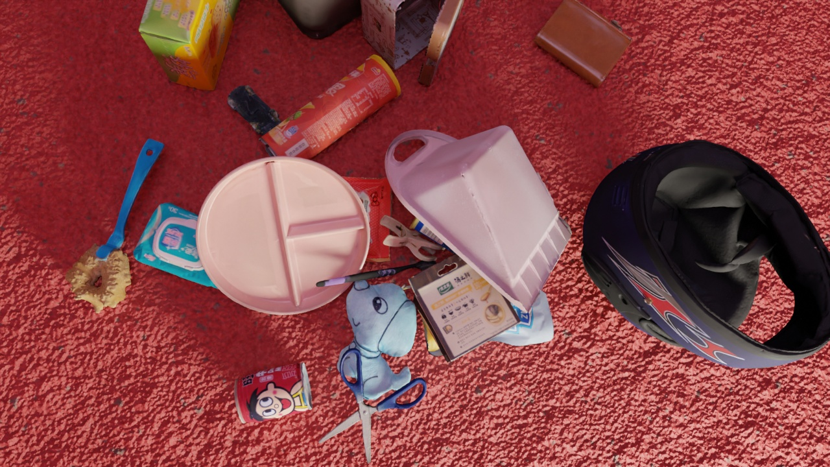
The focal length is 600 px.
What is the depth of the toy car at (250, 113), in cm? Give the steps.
Edge pixels: (232, 90), (272, 128)
True size parallel to the image plane ≈ 8.2 cm
Size in pixels = √((272 - 232)² + (128 - 90)²) = 55 px
Depth = focal length · true size / size in pixels = 600 · 8.2 / 55 = 89.5 cm
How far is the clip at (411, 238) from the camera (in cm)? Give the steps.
Edge pixels: (380, 223), (436, 256)
True size parallel to the image plane ≈ 9.5 cm
Size in pixels = √((436 - 380)² + (256 - 223)²) = 65 px
Depth = focal length · true size / size in pixels = 600 · 9.5 / 65 = 87.7 cm
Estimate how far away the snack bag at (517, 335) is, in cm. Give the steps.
Edge pixels: (427, 343), (551, 315)
True size parallel to the image plane ≈ 18.7 cm
Size in pixels = √((551 - 427)² + (343 - 315)²) = 127 px
Depth = focal length · true size / size in pixels = 600 · 18.7 / 127 = 88.3 cm
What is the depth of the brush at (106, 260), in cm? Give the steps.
Edge pixels: (163, 144), (74, 293)
True size parallel to the image plane ≈ 24.4 cm
Size in pixels = √((163 - 74)² + (293 - 144)²) = 174 px
Depth = focal length · true size / size in pixels = 600 · 24.4 / 174 = 84.1 cm
